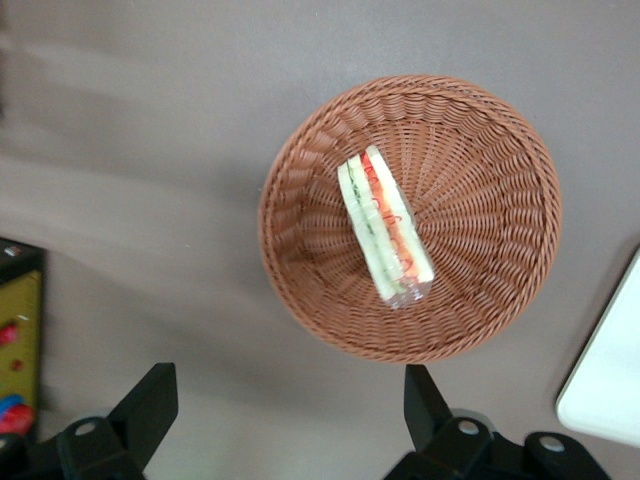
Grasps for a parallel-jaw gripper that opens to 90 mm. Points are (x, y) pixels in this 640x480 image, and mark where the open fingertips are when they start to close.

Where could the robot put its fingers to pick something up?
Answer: [[353, 271], [433, 227]]

